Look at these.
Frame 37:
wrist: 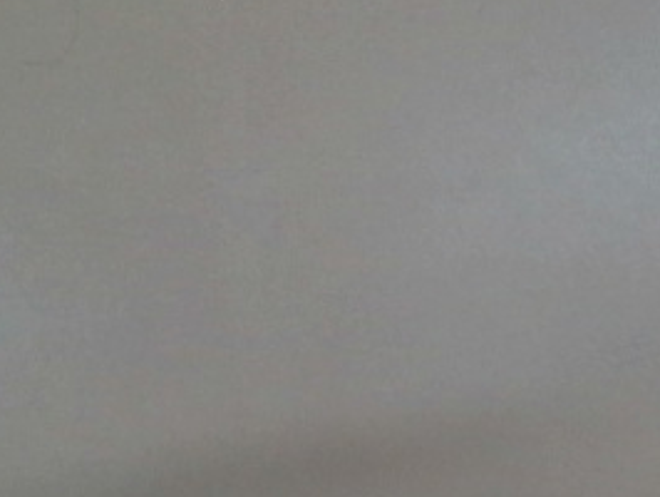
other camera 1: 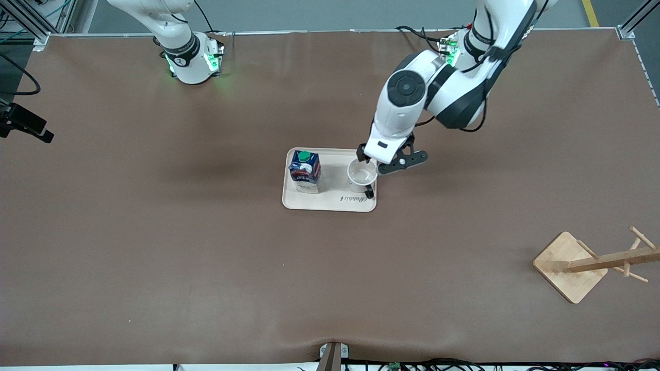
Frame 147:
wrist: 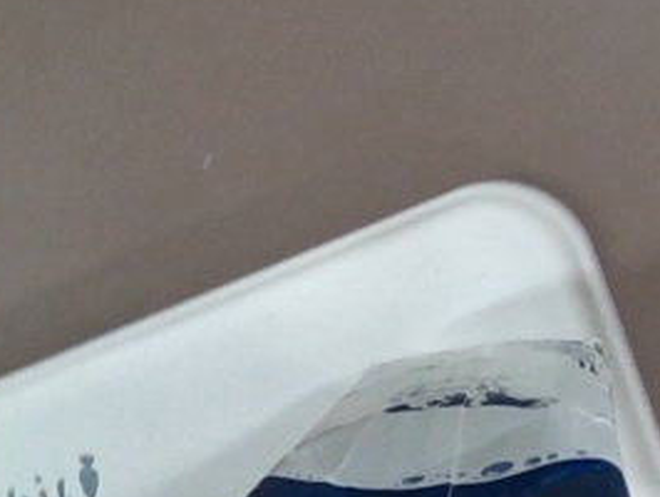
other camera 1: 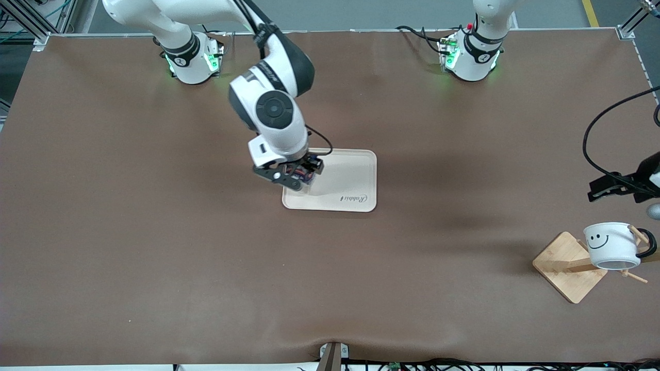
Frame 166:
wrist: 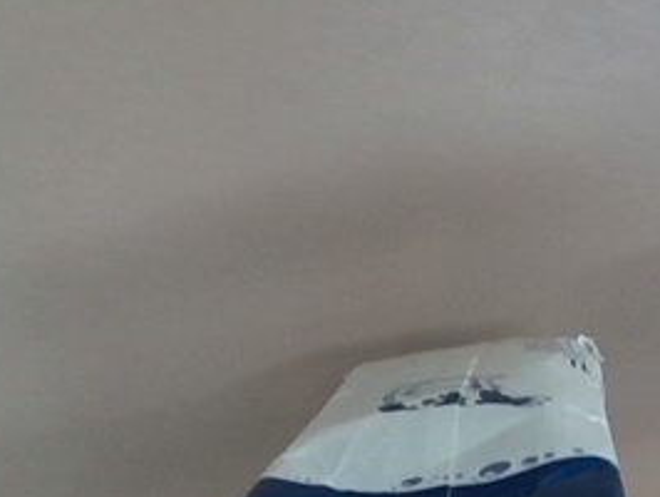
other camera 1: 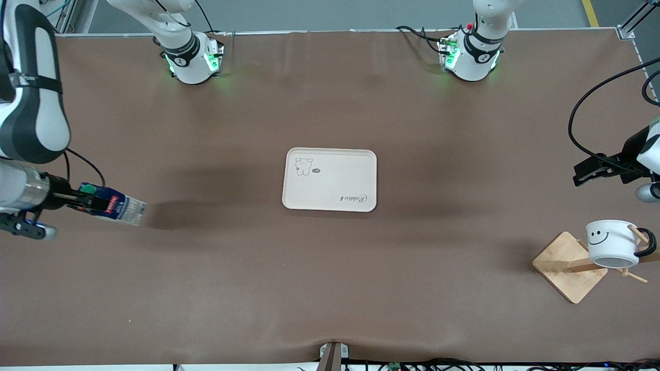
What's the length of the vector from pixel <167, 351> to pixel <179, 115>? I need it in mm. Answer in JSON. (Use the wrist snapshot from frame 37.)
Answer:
{"answer_mm": 147}
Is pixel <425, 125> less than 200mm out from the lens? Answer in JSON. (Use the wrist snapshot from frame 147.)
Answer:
{"answer": false}
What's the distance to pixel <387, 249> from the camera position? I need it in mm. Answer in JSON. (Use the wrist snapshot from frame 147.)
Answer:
{"answer_mm": 321}
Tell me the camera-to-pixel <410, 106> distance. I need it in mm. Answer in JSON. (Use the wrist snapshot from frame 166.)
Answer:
{"answer_mm": 362}
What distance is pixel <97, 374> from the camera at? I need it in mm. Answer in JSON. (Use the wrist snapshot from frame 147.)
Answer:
{"answer_mm": 338}
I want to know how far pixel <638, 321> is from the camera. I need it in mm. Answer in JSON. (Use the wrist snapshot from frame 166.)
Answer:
{"answer_mm": 359}
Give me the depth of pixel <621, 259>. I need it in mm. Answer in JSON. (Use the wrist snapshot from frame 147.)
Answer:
{"answer_mm": 318}
